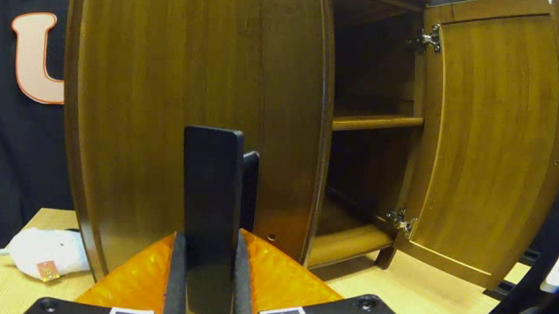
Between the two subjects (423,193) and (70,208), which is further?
(70,208)

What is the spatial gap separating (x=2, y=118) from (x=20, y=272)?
57.6 cm

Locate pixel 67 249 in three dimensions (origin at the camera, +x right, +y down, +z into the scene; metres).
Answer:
(-0.378, 0.230, 0.408)

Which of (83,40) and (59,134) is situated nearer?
(83,40)

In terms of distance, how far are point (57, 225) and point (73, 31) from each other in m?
0.671

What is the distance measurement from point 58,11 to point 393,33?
884mm

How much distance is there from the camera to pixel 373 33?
0.541m

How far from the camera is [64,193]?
2.428 ft

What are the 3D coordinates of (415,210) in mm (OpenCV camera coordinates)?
(265, 126, 499)

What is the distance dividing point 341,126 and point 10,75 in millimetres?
910

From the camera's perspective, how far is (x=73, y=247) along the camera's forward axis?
1.387 ft

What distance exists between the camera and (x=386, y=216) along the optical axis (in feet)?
1.909

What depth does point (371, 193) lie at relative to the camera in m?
0.640

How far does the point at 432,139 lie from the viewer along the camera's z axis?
1.471ft

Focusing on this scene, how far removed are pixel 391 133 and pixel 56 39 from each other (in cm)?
91.4

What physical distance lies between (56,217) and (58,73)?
500mm

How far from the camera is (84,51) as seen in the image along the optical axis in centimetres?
24.0

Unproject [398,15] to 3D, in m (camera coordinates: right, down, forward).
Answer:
(0.252, -0.289, 0.458)

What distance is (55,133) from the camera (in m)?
0.660

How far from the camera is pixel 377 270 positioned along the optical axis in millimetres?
581

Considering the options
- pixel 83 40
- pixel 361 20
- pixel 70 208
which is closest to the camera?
pixel 83 40

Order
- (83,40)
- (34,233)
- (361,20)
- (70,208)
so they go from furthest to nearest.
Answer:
(70,208)
(361,20)
(34,233)
(83,40)

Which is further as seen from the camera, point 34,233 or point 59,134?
point 59,134
